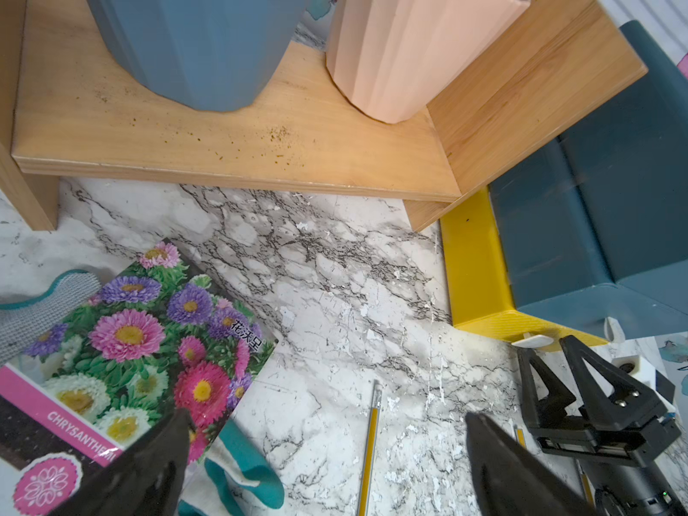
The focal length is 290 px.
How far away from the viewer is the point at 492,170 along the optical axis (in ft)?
0.952

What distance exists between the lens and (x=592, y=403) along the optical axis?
260 mm

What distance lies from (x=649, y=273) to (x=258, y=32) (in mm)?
287

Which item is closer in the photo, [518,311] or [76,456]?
[76,456]

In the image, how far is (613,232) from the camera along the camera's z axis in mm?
233

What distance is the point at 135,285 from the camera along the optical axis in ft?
0.593

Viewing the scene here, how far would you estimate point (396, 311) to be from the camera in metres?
0.308

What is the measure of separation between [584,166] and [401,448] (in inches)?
10.89

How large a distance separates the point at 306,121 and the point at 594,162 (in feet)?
0.790

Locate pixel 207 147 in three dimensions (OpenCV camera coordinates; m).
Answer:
(-0.089, -0.067, 0.183)

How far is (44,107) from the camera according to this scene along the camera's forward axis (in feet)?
0.468

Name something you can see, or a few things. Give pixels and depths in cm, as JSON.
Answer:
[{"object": "seed packet", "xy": [141, 348], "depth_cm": 16.9}]

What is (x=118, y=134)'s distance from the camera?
0.157 metres

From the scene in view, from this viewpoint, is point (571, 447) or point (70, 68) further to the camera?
point (571, 447)

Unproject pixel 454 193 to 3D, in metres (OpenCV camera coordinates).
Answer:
(0.113, -0.062, 0.309)

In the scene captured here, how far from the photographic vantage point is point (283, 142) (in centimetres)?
21.7

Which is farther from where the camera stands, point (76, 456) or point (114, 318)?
point (114, 318)

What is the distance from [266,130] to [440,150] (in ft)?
0.651
